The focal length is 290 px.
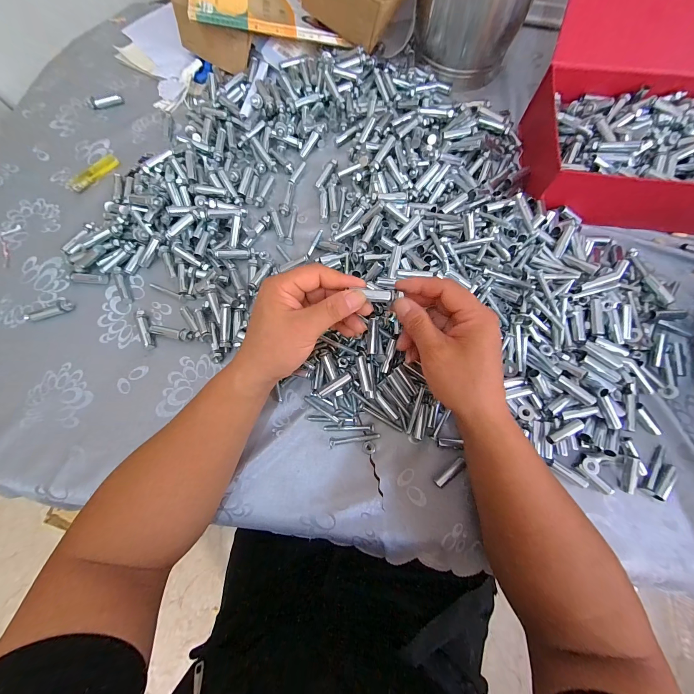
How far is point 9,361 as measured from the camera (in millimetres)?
357

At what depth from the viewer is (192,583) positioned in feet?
3.054

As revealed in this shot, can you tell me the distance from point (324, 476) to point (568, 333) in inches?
12.28

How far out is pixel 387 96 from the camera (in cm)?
46.1

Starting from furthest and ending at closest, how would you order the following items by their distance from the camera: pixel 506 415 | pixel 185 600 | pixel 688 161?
pixel 185 600
pixel 688 161
pixel 506 415

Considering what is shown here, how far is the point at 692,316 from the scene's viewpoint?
36.2 cm

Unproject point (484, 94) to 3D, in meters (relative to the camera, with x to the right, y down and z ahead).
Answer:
(0.226, -0.414, 0.478)

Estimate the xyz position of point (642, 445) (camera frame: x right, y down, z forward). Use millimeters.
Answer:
(329, 110, 324)

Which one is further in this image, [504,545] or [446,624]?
[446,624]

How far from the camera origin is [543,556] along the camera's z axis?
231mm

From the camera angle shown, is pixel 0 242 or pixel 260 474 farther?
pixel 0 242

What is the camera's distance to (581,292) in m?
0.328

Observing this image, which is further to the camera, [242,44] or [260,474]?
[242,44]

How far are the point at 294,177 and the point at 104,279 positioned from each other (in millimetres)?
292

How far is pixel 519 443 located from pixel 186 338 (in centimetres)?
36.6

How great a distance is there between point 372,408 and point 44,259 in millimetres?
488

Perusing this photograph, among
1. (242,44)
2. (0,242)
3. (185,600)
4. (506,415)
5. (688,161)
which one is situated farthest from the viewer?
(185,600)

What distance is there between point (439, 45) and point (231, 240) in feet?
1.444

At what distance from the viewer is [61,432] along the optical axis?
33.0 centimetres

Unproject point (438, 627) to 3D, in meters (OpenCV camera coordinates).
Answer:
(0.122, 0.373, 0.388)

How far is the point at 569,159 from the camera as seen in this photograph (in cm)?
38.4

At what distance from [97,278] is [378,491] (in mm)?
440

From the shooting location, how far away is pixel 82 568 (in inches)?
8.77
